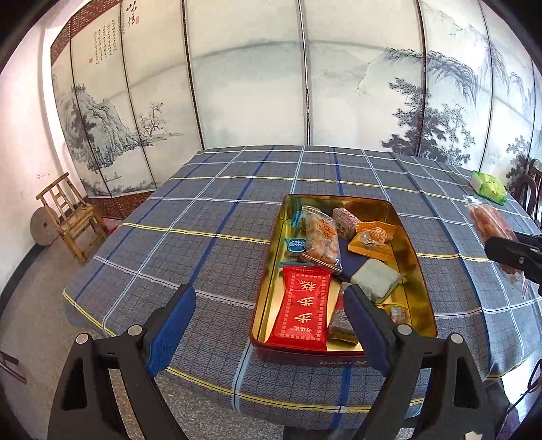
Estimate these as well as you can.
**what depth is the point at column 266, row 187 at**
The depth is 17.9 inches.

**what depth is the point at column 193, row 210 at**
The depth is 15.9 inches.

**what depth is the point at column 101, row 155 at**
The depth is 42.0 inches.

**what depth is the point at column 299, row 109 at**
The depth is 28.7 inches.

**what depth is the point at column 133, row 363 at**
The depth is 1.9 inches.

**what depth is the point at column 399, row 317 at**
The depth is 6.7 inches.

